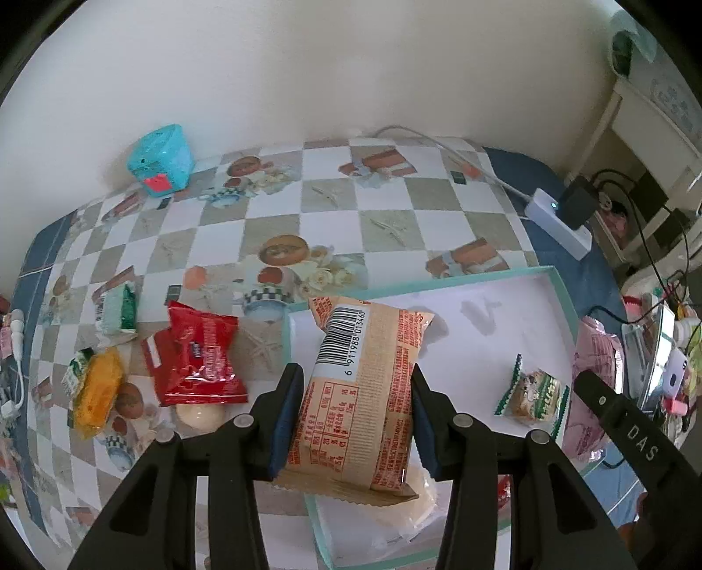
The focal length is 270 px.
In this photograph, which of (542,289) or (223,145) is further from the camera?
(223,145)

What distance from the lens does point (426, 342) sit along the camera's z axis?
235 mm

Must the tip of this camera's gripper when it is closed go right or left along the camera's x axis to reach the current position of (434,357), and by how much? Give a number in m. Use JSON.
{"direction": "right", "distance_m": 0.075}

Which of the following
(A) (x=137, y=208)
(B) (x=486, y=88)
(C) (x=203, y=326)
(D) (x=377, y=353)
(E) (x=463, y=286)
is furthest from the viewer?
(A) (x=137, y=208)

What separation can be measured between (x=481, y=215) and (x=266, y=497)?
386mm

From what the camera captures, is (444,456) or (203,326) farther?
(203,326)

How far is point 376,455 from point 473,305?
20.9 centimetres

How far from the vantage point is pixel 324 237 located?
0.929 feet

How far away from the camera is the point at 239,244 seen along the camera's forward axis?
0.280 meters

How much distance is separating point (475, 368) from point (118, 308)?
1.231 feet

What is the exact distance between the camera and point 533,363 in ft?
0.738

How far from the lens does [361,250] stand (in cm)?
27.7

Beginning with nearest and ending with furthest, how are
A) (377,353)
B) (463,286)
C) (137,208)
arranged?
(377,353)
(463,286)
(137,208)

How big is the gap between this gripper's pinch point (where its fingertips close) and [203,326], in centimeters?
12.7

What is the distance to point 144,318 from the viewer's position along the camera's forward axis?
0.789ft

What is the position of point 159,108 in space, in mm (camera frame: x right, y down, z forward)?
(-283, -288, 245)

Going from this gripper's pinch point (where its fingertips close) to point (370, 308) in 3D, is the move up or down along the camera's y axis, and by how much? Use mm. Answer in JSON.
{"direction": "up", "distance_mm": 32}

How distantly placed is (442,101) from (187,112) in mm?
384

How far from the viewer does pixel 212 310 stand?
247 millimetres

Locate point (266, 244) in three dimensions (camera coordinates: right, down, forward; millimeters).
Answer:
(-91, -63, 279)

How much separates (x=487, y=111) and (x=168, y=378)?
55.6 cm

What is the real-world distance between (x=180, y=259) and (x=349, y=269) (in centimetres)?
20.0

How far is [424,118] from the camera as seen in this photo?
340mm

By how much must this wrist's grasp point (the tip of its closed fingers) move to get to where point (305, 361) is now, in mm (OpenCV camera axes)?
(-38, 16, 95)

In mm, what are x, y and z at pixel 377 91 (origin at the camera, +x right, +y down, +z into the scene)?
(40, -299, 298)

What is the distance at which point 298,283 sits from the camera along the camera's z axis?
261 mm

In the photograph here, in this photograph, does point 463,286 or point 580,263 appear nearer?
point 463,286
